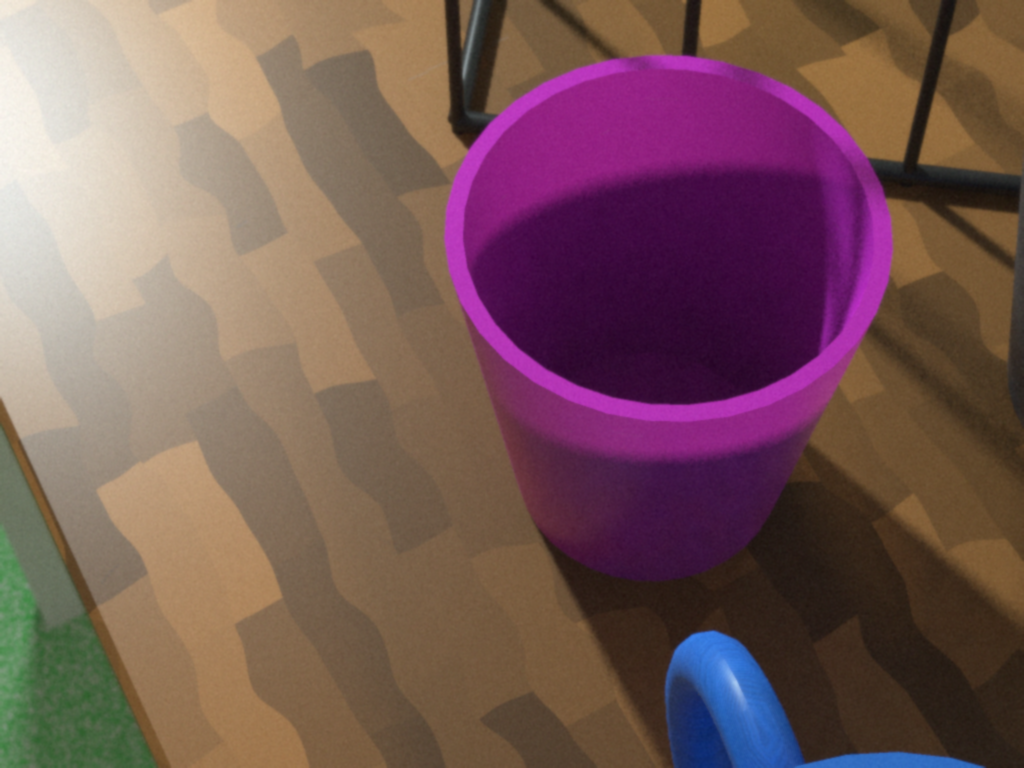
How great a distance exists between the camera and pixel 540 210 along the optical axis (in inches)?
15.47

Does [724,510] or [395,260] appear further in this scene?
[395,260]

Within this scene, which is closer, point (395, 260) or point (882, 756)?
point (882, 756)

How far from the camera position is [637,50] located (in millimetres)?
481

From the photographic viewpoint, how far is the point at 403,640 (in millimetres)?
408

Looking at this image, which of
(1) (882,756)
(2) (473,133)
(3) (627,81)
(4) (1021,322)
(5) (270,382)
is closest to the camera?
(1) (882,756)

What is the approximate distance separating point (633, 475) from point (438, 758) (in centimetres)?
7.0

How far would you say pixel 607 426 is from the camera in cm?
34.7

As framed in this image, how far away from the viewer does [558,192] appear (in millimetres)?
393

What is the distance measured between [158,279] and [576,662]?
12.1 centimetres

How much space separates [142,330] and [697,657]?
0.164 meters

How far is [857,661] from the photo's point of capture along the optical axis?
40.5cm

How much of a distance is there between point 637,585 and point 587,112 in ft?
0.300

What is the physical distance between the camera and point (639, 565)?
1.333 ft

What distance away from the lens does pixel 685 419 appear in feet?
1.120

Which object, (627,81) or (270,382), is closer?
(627,81)

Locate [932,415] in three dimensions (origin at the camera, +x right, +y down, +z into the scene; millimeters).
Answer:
(83, 6, 432)

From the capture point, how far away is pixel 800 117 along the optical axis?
37.4 centimetres

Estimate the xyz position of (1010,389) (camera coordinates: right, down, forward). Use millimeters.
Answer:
(98, 1, 433)

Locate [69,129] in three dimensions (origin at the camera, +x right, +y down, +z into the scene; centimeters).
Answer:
(-9.5, -5.5, 47.2)

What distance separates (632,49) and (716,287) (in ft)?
0.283

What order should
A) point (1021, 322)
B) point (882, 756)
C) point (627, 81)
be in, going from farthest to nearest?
point (1021, 322) > point (627, 81) > point (882, 756)

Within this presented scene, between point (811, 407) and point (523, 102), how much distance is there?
0.235 ft
